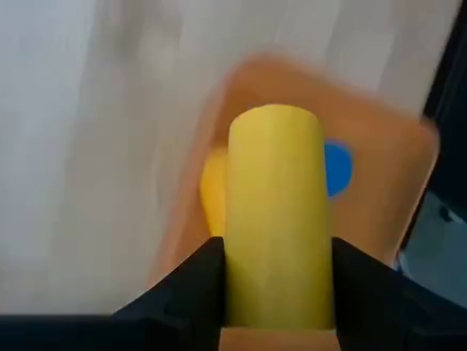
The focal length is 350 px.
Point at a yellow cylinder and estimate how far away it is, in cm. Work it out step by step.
Pixel: (278, 252)
Edge pixels: (274, 104), (280, 327)
Size in the image = √((280 - 274)² + (327 - 104)²) = 223 px
Physical size ≈ 5.8 cm
Depth = focal length × physical size / size in the image = 350 × 5.8 / 223 = 9.1 cm
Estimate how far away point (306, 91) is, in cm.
22.7
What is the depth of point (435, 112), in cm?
26.0
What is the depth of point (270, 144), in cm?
9.3
